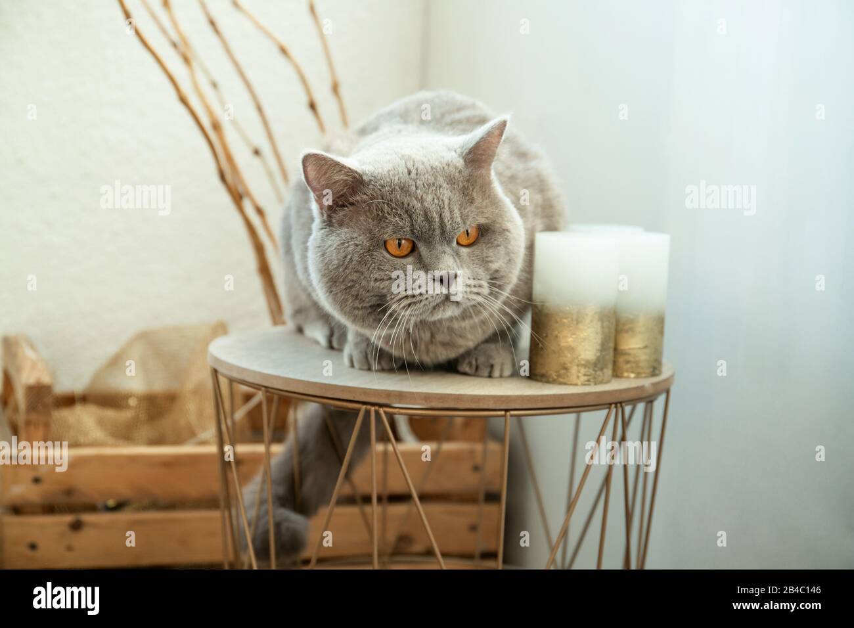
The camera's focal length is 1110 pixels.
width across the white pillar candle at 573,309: 3 in.
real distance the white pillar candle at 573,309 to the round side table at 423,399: 6 in.
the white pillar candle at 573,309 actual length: 5 in.
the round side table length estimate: 15 in.
